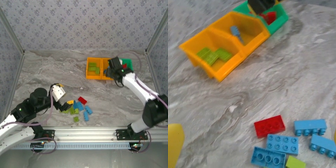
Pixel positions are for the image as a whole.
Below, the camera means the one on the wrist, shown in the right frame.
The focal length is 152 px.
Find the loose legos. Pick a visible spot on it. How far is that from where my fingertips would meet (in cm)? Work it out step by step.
Where the fingertips would meet: pixel (258, 132), depth ≈ 9.3 cm
Loose legos: pixel (282, 143), depth ≈ 30.6 cm
Forward = object depth − fingertip depth = 30.6 − 9.3 = 21.3 cm
Right of the fingertips ≈ 5.2 cm
Down from the fingertips ≈ 10.3 cm
Total distance = √(forward² + right² + down²) = √(21.3² + 5.2² + 10.3²) = 24.2 cm
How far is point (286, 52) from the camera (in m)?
0.503
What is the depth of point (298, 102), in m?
0.380
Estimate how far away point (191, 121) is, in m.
0.389
